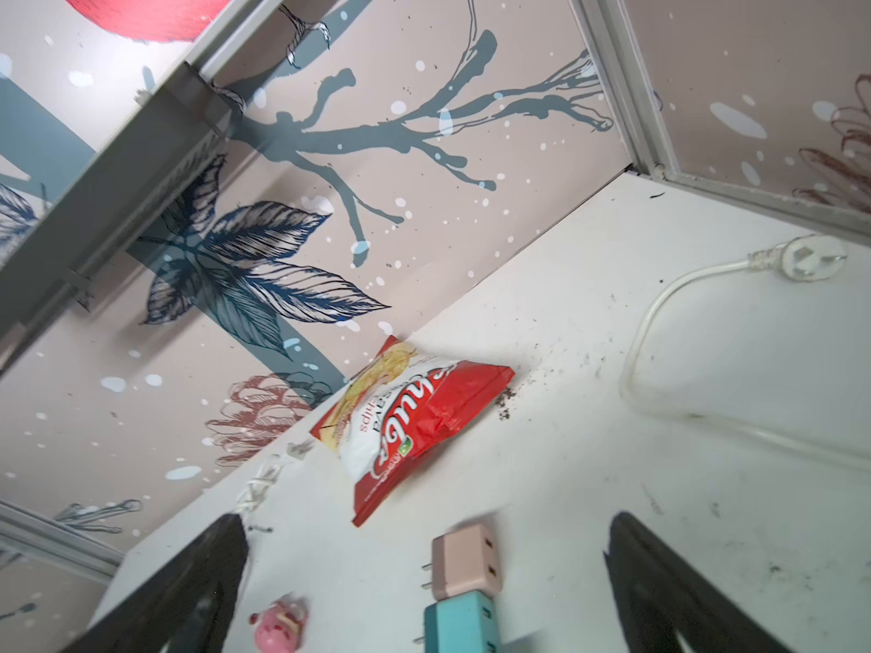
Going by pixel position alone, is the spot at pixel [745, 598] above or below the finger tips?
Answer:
Below.
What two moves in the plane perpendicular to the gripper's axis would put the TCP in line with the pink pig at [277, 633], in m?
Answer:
Left 0.130m / down 0.291m.
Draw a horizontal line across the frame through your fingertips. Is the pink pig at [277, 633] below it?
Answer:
Yes.
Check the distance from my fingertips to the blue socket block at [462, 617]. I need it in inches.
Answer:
Roughly 7.9in.
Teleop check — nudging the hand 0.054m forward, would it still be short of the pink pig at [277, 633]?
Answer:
Yes.
